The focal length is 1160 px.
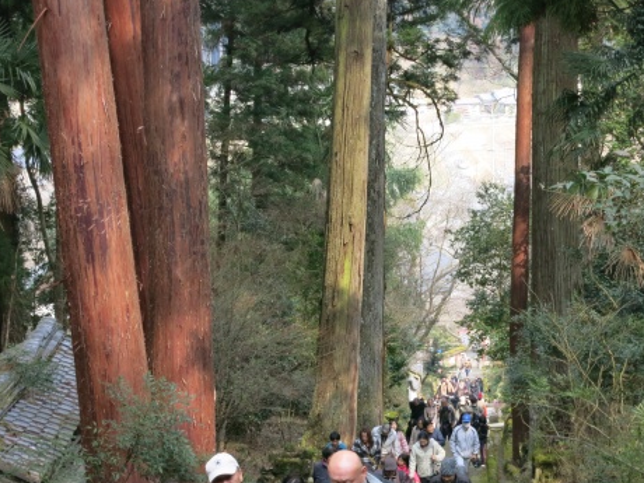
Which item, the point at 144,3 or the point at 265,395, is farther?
the point at 265,395

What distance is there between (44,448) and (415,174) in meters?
43.0

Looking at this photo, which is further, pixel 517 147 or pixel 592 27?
pixel 517 147

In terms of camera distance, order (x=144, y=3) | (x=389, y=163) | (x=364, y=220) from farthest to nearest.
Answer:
(x=389, y=163), (x=364, y=220), (x=144, y=3)

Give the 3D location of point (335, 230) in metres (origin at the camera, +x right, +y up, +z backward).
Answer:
(0.22, 0.19, -19.35)

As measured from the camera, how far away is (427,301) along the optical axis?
2652 inches

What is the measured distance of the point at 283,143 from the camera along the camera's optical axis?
34.3m

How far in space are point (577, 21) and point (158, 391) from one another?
833 cm

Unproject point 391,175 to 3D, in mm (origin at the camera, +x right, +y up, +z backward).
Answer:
(3118, 2960, -52270)

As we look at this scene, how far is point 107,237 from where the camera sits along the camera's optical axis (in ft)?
35.7

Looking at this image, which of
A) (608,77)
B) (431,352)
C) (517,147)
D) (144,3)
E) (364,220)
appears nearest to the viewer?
(144,3)

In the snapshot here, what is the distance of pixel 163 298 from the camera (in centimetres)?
1210

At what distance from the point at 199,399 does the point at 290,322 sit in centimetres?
1386

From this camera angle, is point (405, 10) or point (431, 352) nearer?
point (405, 10)

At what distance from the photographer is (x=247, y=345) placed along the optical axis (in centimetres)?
2224

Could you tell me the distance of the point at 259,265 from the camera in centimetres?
2693

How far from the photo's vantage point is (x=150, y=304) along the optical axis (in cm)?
1221

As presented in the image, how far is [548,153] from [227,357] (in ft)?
23.1

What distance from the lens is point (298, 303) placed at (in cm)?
3262

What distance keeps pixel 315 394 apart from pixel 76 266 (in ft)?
30.3

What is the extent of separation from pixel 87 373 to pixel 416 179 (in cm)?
4440

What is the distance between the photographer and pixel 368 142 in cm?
2041

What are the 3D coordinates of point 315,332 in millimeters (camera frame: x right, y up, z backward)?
(-138, -1997, -25516)
